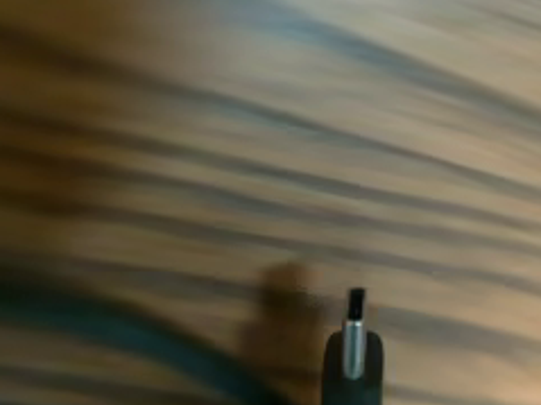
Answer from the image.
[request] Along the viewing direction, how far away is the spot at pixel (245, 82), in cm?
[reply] 8.0 cm.
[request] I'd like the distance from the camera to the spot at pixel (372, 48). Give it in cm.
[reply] 8.2 cm.
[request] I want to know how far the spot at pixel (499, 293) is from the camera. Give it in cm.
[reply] 9.7 cm.
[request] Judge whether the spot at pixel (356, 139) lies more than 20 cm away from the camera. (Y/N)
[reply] N.
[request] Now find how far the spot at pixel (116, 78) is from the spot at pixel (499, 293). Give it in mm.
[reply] 56 mm.
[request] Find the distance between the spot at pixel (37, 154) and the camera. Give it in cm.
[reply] 7.8 cm.
